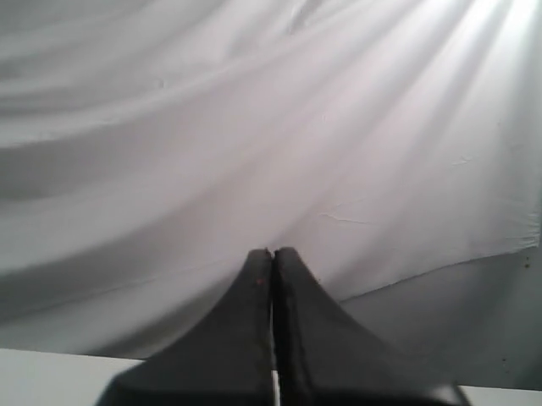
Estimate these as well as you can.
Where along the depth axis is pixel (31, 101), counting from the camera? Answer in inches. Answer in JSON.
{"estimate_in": 34.2}
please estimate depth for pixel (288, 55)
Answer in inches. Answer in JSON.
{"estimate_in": 34.6}
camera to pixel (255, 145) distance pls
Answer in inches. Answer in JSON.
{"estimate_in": 36.1}
